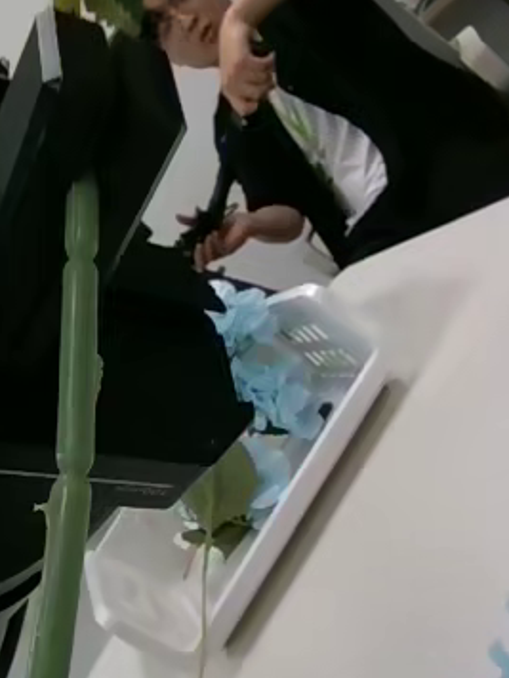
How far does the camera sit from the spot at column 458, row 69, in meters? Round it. ~1.47m
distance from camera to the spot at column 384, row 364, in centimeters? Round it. ~69cm
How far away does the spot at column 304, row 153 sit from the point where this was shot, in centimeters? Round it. ~161cm
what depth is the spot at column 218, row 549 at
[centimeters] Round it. ~78cm
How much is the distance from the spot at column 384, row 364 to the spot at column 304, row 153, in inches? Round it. ~40in
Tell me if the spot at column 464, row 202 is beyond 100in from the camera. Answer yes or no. No
